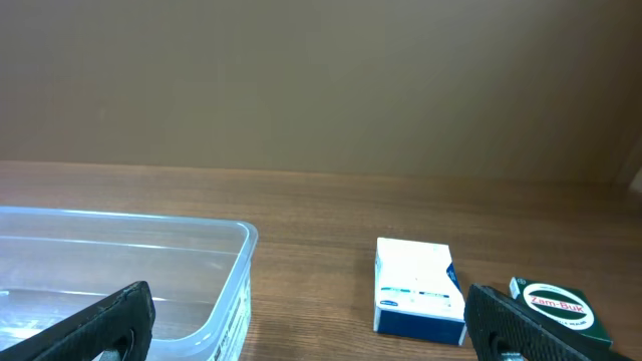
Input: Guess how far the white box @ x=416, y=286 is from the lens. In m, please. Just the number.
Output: 0.304
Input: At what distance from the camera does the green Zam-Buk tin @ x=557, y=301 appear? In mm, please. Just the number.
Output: 308
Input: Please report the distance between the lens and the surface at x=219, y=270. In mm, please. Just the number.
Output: 305
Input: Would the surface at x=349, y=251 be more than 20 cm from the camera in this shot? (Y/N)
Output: Y
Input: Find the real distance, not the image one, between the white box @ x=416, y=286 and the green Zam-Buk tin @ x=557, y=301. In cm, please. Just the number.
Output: 13.7
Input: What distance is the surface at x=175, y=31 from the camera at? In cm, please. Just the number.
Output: 53.3
